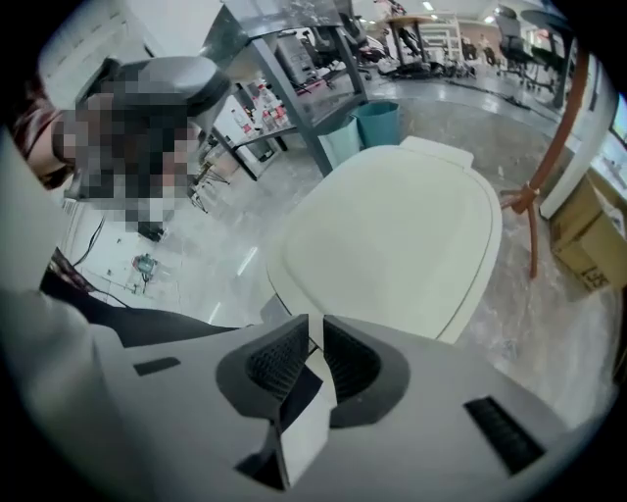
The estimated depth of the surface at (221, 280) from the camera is 33.9 inches.
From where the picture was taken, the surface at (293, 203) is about 35.7 inches away.
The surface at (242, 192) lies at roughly 52.1 inches from the camera.
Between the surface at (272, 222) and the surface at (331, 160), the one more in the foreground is the surface at (331, 160).
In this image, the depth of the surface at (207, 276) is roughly 37.5 inches.
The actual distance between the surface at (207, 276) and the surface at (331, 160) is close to 44.7 inches.
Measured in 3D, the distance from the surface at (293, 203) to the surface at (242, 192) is 29.8 inches.
